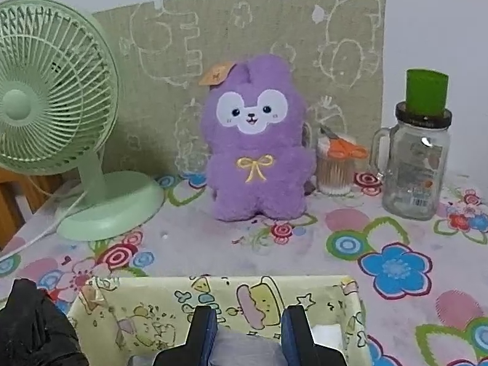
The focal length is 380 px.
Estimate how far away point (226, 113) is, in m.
0.472
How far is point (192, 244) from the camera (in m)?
0.461
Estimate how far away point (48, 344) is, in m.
0.123
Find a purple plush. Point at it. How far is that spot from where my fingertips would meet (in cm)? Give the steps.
Where the fingertips would meet: pixel (250, 326), depth ~ 12.9 cm
Purple plush: pixel (258, 168), depth ~ 46.1 cm
Ahead = object depth - fingertip depth = 46.1 - 12.9 = 33.2 cm
Right of the fingertips ~ 1.3 cm
Down from the fingertips ~ -10.1 cm
Distance = sqrt(ahead**2 + right**2 + down**2) = sqrt(33.2**2 + 1.3**2 + (-10.1)**2) = 34.7 cm
